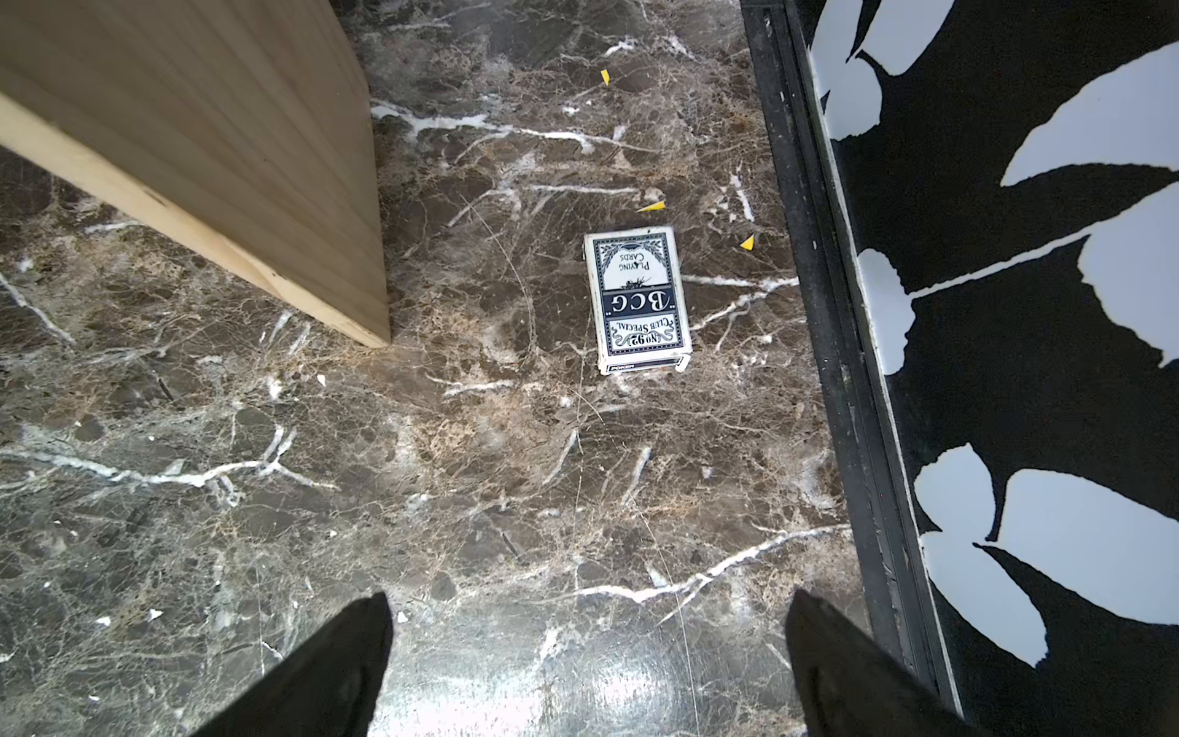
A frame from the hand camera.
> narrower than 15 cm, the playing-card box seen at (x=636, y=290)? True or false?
true
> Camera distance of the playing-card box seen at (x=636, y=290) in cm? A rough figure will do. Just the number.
29
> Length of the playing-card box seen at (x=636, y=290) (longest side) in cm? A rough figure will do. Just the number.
9
